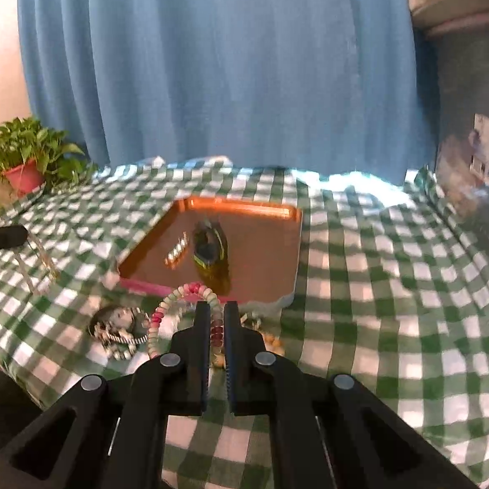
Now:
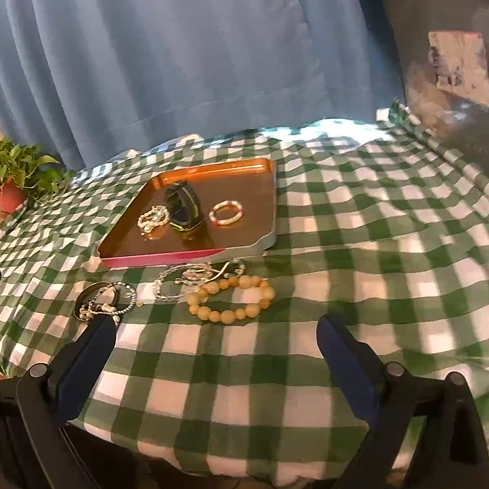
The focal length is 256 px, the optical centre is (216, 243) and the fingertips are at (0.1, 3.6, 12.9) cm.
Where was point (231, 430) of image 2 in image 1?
[229, 465]
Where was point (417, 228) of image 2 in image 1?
[419, 312]
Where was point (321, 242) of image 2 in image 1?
[332, 309]
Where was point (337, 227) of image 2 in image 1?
[349, 296]
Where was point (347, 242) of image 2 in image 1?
[355, 314]
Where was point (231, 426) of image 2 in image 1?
[229, 462]
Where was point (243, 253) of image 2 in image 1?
[262, 308]
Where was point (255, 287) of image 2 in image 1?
[268, 344]
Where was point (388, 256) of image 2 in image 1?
[388, 335]
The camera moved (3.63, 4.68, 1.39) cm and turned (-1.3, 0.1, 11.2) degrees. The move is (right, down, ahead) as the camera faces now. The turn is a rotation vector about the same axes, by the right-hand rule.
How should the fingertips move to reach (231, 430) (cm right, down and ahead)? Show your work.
Same point in image 1: (229, 465)
Lens distortion: too large to triangulate
Depth by eye ≈ 14.4 cm
Right of the camera ≈ 1.1 cm
Down from the camera ≈ 13.1 cm
From the fingertips = (right, down, depth) - fingertips = (1.1, 13.1, 14.4) - (0.1, 3.6, 12.9) = (1.0, 9.5, 1.5) cm
Would closing now pinch that exact spot? no
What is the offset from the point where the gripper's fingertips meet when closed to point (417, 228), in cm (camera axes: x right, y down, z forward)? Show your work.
Same point in image 1: (419, 312)
Lens distortion: too large to triangulate
Depth by eye ≈ 22.8 cm
Right of the camera ≈ 23.3 cm
Down from the camera ≈ -1.8 cm
From the fingertips = (right, down, depth) - fingertips = (23.3, -1.8, 22.8) - (0.1, 3.6, 12.9) = (23.2, -5.4, 9.9) cm
Would closing now pinch that exact spot? no
